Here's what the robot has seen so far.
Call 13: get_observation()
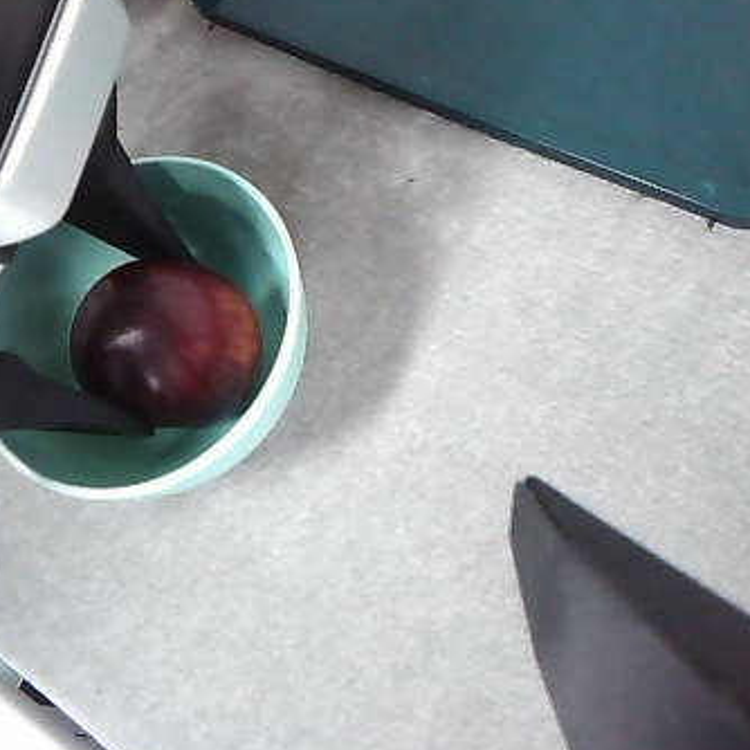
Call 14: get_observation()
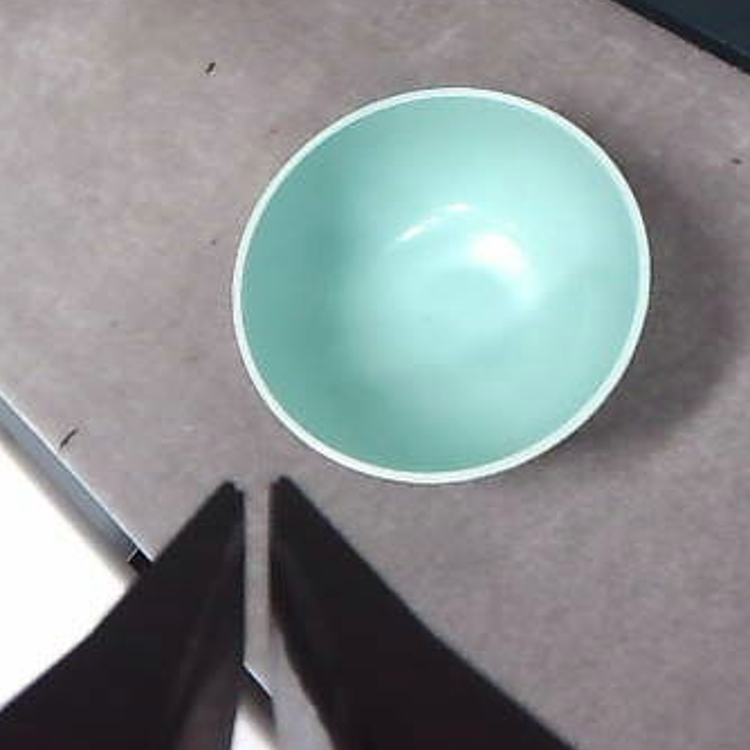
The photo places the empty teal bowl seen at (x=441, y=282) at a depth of 34.6 cm.
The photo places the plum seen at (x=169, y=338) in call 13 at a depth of 31.3 cm.
